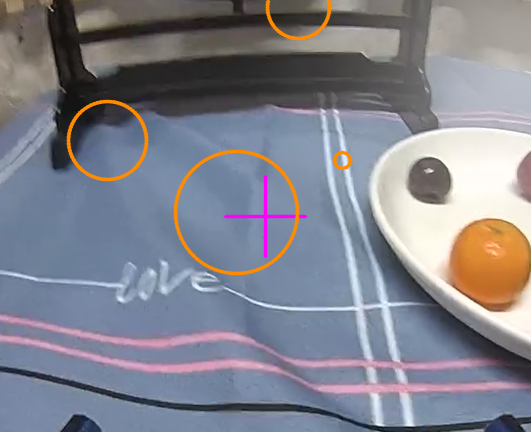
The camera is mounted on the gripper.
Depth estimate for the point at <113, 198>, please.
13.4 inches
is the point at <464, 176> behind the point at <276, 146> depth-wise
no
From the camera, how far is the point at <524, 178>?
12.1 inches
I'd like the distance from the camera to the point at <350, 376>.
7.9 inches
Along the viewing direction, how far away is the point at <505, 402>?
7.1 inches
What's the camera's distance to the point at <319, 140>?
16.1 inches
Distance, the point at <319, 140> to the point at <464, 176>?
5.2 inches
